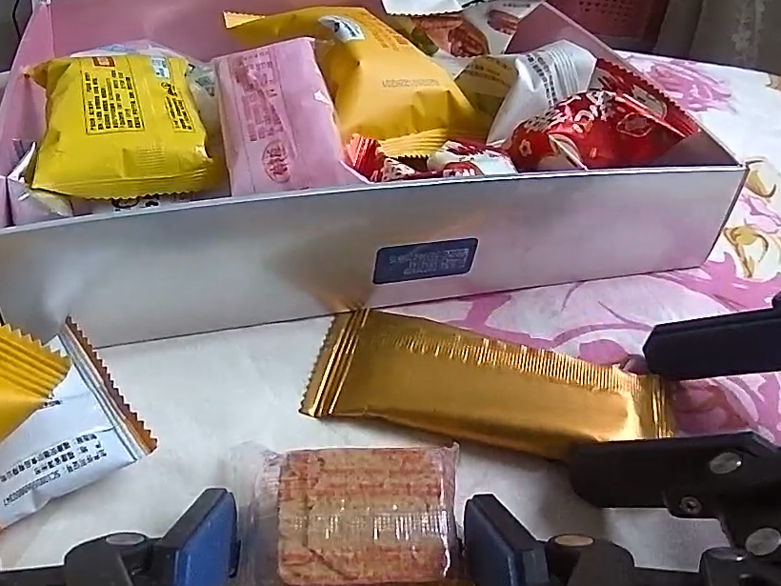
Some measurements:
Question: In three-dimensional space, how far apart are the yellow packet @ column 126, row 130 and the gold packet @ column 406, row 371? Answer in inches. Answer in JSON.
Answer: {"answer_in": 4.5}

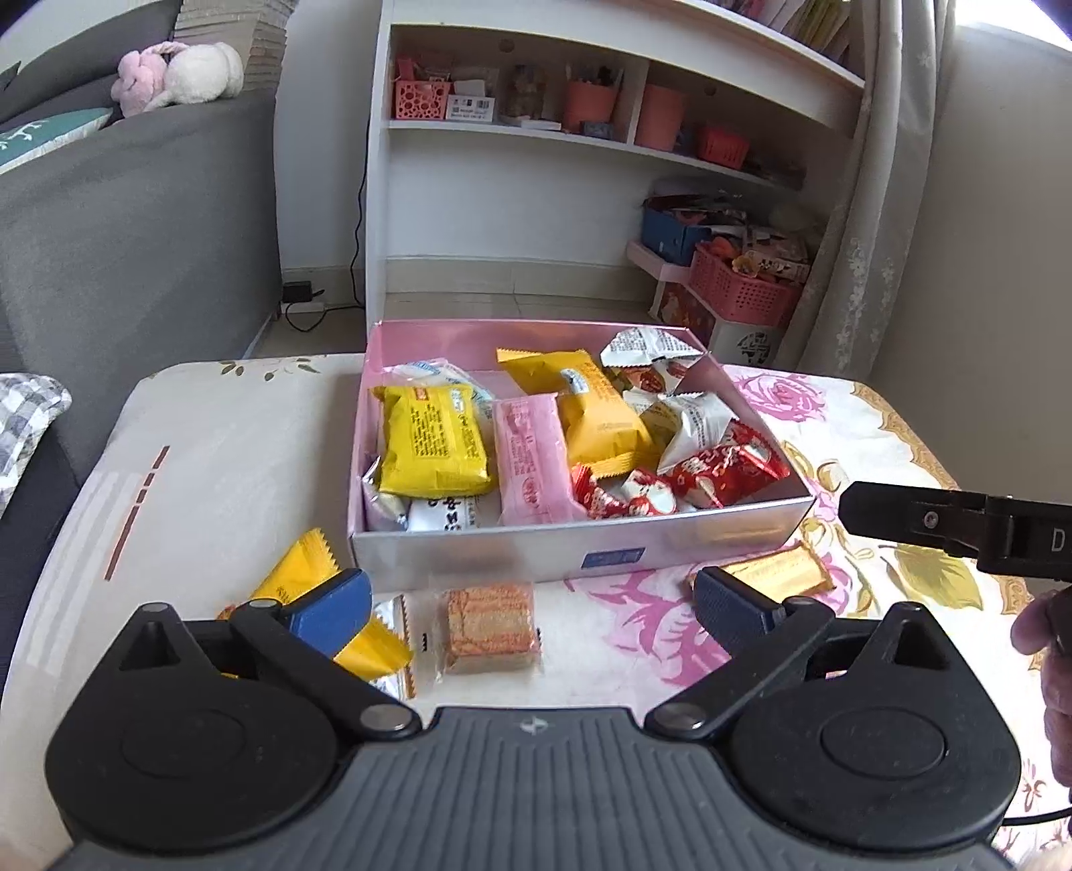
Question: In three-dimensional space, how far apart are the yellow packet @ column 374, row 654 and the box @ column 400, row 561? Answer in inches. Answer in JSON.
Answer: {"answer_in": 2.2}

